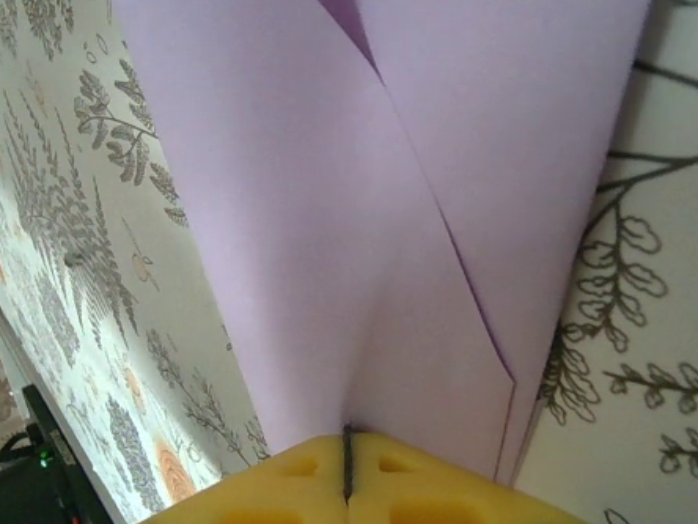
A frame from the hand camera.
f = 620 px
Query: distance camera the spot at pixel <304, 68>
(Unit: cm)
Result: Estimated at 7.3 cm.
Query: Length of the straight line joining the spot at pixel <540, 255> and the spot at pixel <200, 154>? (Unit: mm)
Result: My estimate is 68 mm.
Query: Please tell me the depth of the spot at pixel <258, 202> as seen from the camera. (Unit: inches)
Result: It's about 3.7 in away.
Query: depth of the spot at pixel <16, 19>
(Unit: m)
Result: The camera is 0.182 m from the spot at pixel <16, 19>.
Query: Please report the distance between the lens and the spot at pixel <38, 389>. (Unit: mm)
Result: The camera is 506 mm from the spot at pixel <38, 389>.
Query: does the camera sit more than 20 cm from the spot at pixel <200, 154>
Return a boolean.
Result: False
